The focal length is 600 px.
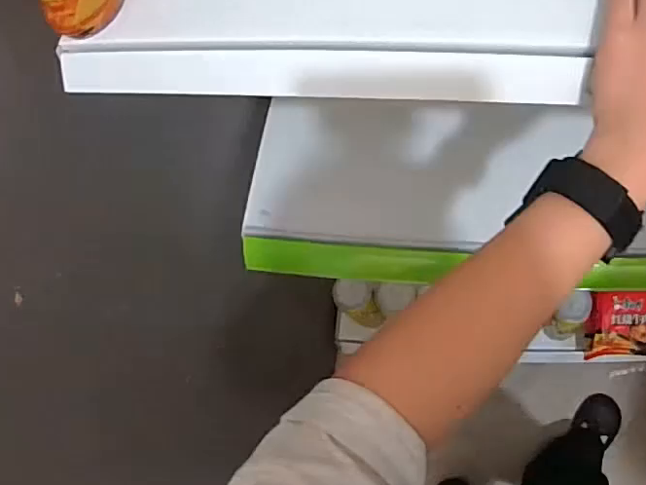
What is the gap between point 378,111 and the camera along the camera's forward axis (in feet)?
2.600

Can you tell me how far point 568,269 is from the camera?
28.3cm

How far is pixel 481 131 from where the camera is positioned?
0.757 m

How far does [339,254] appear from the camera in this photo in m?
0.794

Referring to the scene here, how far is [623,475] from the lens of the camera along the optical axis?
3.907 ft

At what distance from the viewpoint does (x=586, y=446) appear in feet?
4.087

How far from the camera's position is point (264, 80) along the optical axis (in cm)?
38.6

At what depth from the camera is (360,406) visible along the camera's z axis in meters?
0.284

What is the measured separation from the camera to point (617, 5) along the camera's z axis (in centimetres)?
29.0
